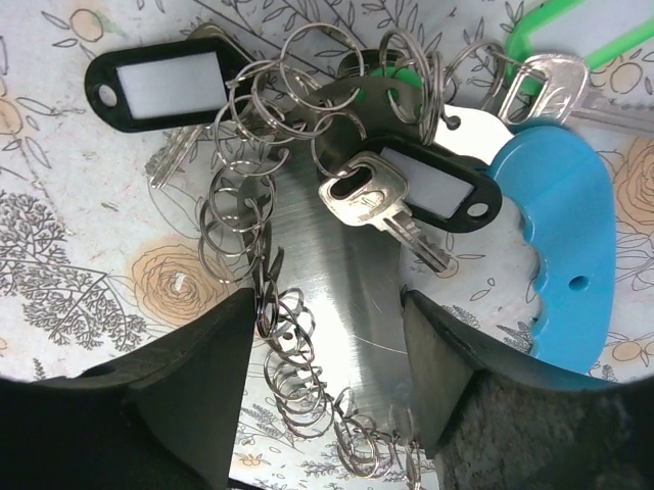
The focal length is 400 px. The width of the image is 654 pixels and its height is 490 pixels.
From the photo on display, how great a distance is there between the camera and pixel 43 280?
150 mm

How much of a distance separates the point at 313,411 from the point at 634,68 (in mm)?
173

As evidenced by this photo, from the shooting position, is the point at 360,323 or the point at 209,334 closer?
the point at 209,334

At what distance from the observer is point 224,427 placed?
0.348ft

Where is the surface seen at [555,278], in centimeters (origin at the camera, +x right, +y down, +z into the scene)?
(7.8, 1.0, 13.7)

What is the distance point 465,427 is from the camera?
0.080 metres

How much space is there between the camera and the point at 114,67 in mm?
111

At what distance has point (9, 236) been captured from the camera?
0.463ft

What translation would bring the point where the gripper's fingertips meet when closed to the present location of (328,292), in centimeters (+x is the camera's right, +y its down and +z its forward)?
(0.0, -0.3, -0.1)

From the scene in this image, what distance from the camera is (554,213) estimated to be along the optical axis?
0.124 metres

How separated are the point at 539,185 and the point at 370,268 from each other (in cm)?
6.0

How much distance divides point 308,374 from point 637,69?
15.3 centimetres

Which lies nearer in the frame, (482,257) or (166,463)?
(166,463)

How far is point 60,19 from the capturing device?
0.349 ft

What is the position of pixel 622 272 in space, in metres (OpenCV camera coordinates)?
(0.105, 0.008, 0.143)

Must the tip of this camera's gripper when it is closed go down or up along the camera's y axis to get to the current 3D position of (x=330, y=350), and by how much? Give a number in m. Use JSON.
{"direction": "down", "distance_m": 0.023}

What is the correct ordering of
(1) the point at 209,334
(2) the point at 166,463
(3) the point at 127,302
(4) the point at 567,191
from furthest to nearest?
(3) the point at 127,302 → (4) the point at 567,191 → (1) the point at 209,334 → (2) the point at 166,463

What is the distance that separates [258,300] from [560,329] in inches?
4.52

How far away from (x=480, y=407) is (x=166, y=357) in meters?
0.063

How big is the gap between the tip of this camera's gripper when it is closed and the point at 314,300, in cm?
0.6

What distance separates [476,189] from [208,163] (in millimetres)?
82

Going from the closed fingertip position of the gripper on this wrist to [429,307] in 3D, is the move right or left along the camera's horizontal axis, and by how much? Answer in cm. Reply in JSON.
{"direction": "right", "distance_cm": 3.1}

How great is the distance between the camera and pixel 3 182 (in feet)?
0.428

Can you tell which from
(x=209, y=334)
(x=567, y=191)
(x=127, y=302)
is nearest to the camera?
(x=209, y=334)

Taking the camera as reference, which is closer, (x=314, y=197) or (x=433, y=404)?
(x=433, y=404)

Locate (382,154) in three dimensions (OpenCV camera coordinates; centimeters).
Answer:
(1.5, -2.7, 11.3)

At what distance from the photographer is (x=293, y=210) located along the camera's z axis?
0.131 metres
